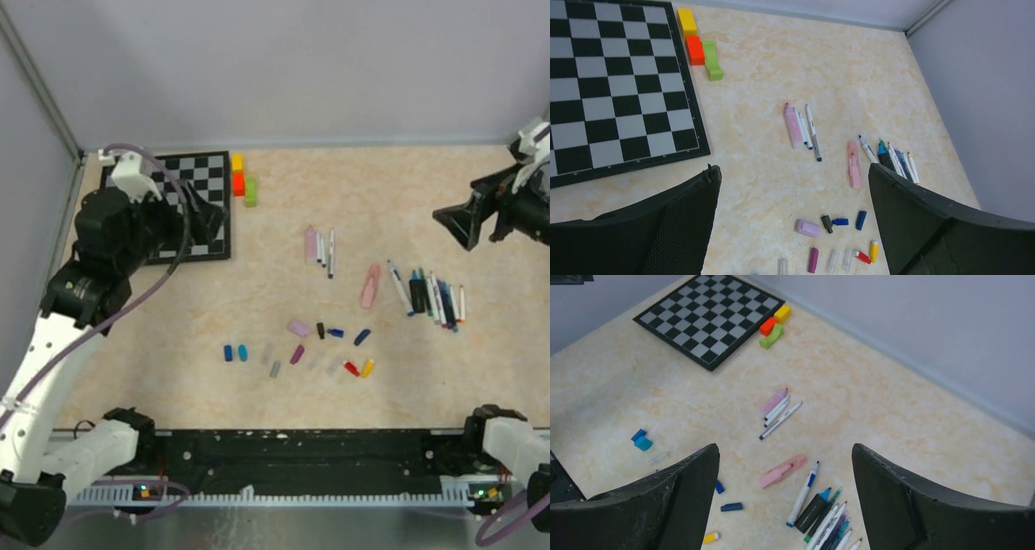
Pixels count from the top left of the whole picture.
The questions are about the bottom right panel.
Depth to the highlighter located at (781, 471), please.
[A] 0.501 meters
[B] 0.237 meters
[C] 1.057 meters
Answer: A
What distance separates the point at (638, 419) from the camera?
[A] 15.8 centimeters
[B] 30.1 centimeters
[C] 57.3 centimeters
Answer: C
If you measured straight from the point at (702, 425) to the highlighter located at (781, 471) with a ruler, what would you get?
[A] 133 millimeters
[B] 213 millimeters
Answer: B
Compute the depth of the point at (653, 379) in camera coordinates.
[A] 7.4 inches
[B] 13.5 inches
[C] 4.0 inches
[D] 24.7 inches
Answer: D
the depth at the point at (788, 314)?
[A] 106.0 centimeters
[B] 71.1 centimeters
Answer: B
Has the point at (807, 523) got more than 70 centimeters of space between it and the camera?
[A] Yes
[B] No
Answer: B
